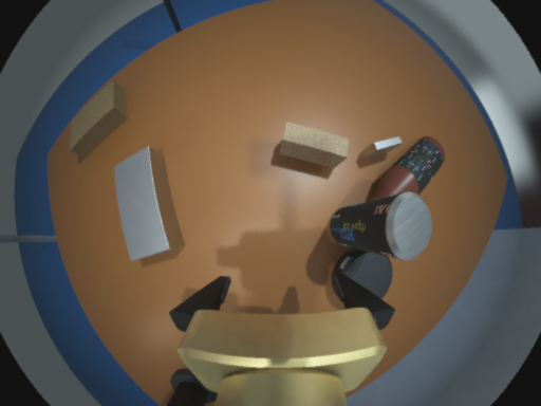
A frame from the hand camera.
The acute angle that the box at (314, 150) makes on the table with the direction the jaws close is 14°.
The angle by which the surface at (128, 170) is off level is 0°.
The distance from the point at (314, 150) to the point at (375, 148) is 3.5 in.
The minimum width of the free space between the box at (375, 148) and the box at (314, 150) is 1.6 in.
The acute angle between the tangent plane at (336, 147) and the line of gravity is 89°.
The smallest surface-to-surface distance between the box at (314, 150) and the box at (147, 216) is 6.5 in.
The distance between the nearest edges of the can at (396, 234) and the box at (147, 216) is 7.8 in.
